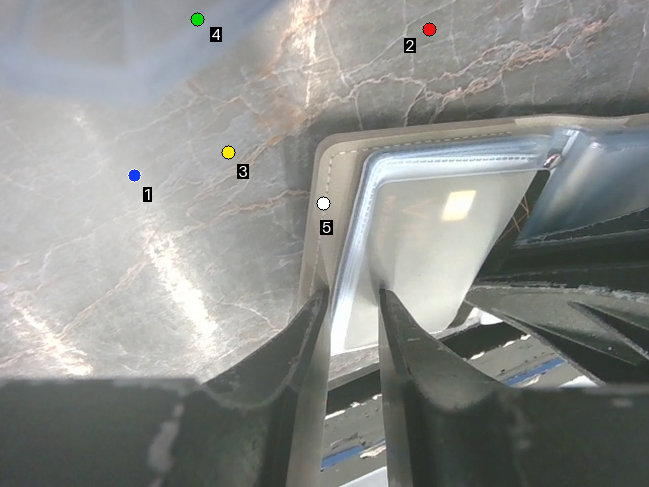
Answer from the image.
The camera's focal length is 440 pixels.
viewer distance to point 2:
0.099 metres
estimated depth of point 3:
0.104 metres
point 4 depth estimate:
0.083 metres
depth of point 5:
0.119 metres
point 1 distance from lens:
0.101 metres
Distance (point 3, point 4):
0.029 metres
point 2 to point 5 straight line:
0.049 metres
